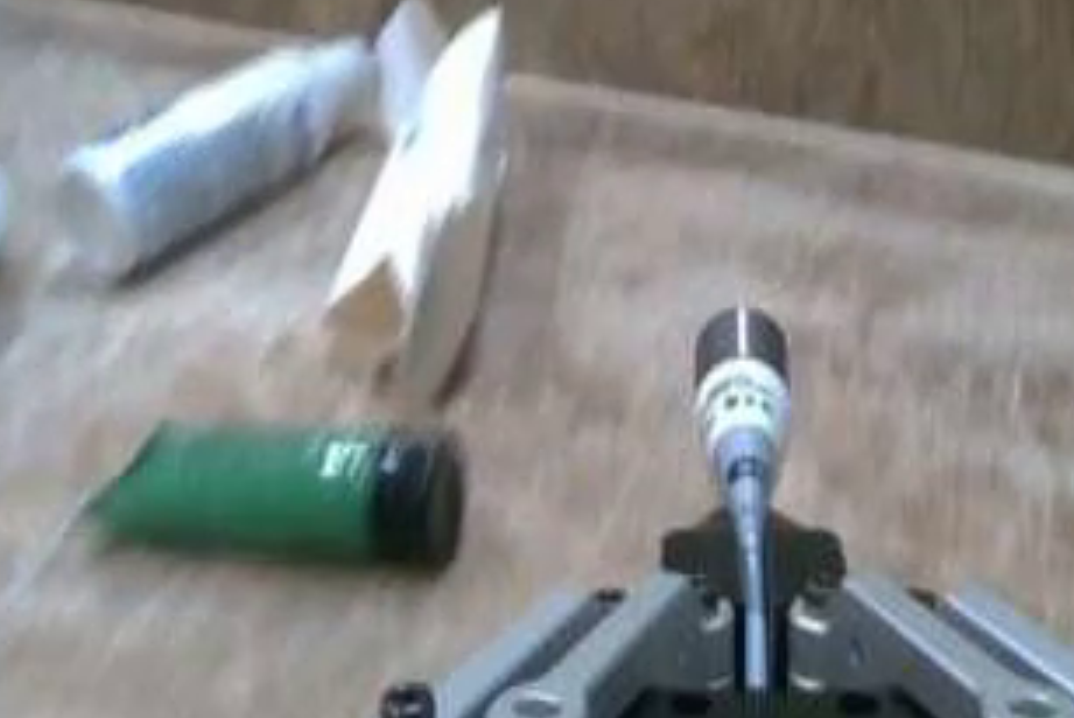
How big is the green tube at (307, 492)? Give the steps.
Physical size ≈ 9.8 cm
Opposite edges: (110, 485), (463, 499)
Size in pixels = √((463 - 110)² + (499 - 485)²) = 353 px
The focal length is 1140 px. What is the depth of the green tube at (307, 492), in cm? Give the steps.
Depth = focal length × physical size / size in pixels = 1140 × 9.8 / 353 = 31.6 cm
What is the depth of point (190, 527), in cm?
30.1
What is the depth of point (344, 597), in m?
0.290
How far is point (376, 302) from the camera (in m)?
0.365
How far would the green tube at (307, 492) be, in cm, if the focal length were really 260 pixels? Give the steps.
Depth = focal length × physical size / size in pixels = 260 × 9.8 / 353 = 7.2 cm
